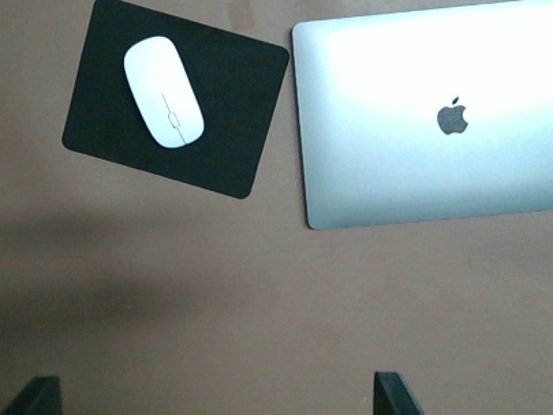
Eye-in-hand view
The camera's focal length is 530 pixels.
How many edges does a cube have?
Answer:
Twelve edges
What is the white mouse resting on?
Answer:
The white mouse is on a black mouse pad.
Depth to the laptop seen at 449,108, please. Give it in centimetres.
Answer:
I'd estimate 53.5 centimeters.
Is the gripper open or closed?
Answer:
The gripper is open, with its two fingers spread apart.
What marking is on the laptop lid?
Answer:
The lid has a dark apple-shaped logo with a bite taken out of it.
